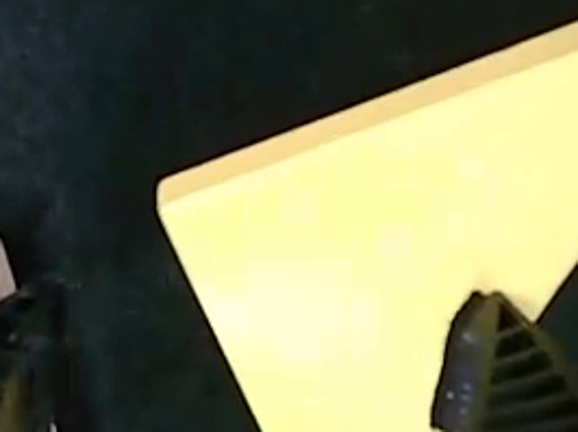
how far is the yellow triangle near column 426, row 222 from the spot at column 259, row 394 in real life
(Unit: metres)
Roughly 0.032 m.
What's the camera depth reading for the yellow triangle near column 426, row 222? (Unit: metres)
Roughly 0.121 m.
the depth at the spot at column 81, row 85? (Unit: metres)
Roughly 0.114 m.
